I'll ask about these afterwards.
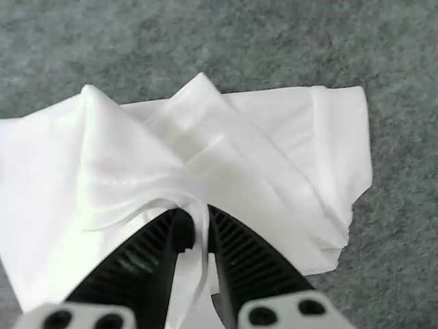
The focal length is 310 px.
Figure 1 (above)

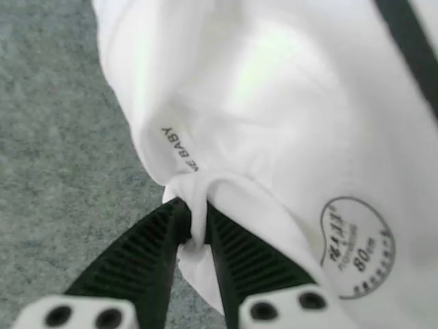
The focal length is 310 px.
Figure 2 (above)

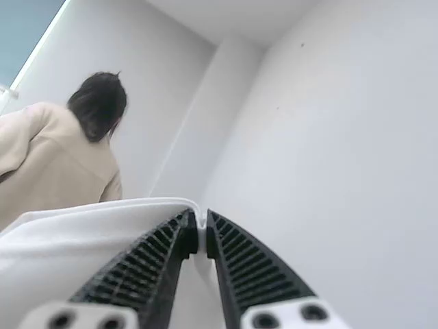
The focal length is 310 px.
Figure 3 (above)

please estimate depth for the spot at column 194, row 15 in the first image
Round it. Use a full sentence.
The camera is separated from the spot at column 194, row 15 in the first image by 16 centimetres.
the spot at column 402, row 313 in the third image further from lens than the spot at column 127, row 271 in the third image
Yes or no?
yes
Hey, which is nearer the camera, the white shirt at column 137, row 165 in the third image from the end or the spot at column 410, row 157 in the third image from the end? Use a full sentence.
Measured from the camera, the closer of the white shirt at column 137, row 165 in the third image from the end and the spot at column 410, row 157 in the third image from the end is the white shirt at column 137, row 165 in the third image from the end.
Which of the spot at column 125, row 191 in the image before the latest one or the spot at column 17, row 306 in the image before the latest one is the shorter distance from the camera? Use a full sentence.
Measured from the camera, the closer of the spot at column 125, row 191 in the image before the latest one and the spot at column 17, row 306 in the image before the latest one is the spot at column 125, row 191 in the image before the latest one.
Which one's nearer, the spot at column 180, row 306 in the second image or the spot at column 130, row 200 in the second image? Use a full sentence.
Of the spot at column 180, row 306 in the second image and the spot at column 130, row 200 in the second image, the shallower in depth is the spot at column 130, row 200 in the second image.
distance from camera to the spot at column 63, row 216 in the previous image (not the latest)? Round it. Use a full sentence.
The distance from the camera to the spot at column 63, row 216 in the previous image (not the latest) is 12 centimetres.
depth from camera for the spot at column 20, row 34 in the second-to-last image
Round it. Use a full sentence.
From the lens, the spot at column 20, row 34 in the second-to-last image is about 9 centimetres away.
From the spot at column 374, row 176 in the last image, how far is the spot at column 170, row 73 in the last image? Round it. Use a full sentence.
The distance of the spot at column 374, row 176 in the last image from the spot at column 170, row 73 in the last image is about 110 centimetres.
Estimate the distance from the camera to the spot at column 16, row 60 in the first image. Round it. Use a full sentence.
Measured from the camera, the spot at column 16, row 60 in the first image is 16 centimetres away.
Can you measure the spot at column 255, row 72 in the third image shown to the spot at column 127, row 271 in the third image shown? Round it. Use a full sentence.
The spot at column 127, row 271 in the third image shown lies at a distance from the spot at column 255, row 72 in the third image shown of about 117 centimetres.
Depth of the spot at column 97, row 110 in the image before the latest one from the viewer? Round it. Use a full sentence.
The depth of the spot at column 97, row 110 in the image before the latest one is 10 centimetres.
